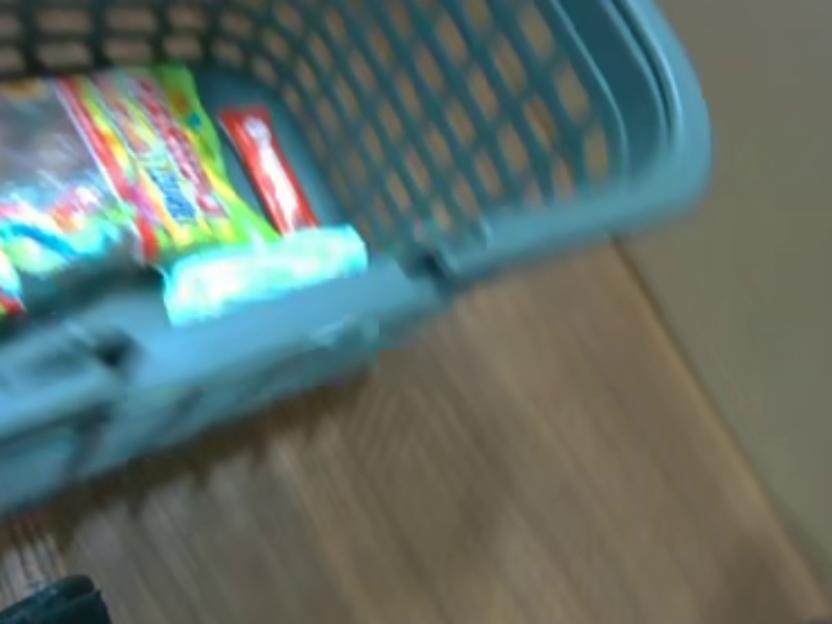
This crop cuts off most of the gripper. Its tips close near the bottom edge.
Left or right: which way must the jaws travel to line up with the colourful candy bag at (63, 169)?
left
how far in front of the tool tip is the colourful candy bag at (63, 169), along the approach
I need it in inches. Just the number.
12.4
